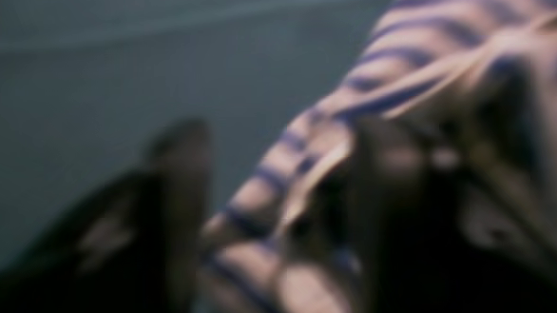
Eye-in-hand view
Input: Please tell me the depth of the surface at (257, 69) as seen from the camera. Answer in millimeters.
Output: 274mm
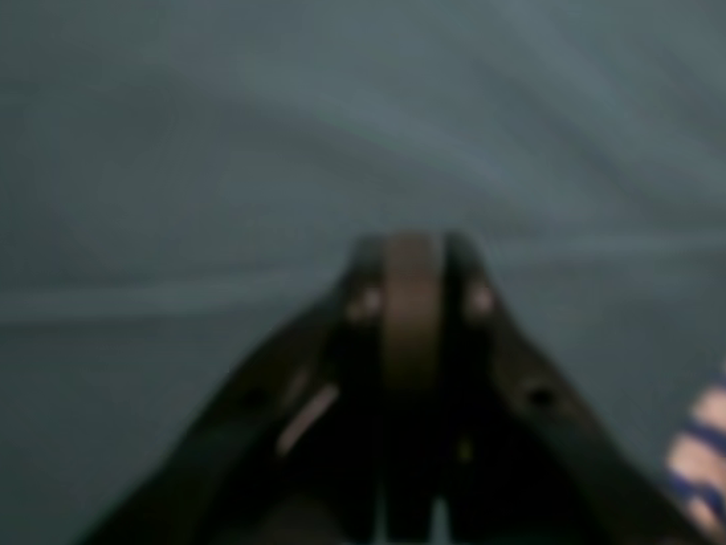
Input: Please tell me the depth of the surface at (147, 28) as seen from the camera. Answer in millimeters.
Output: 263mm
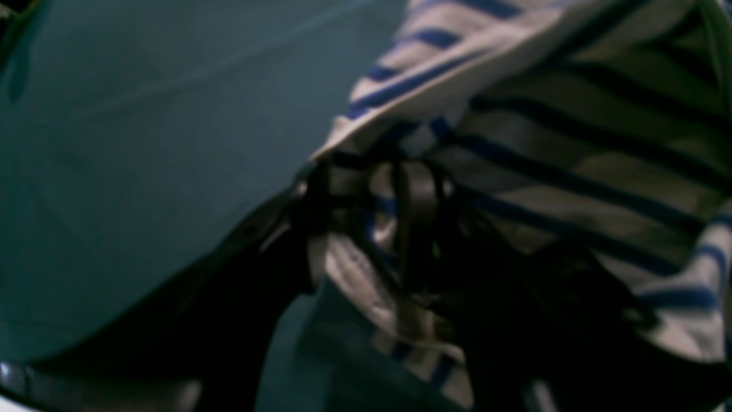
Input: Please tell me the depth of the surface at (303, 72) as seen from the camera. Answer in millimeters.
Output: 203mm
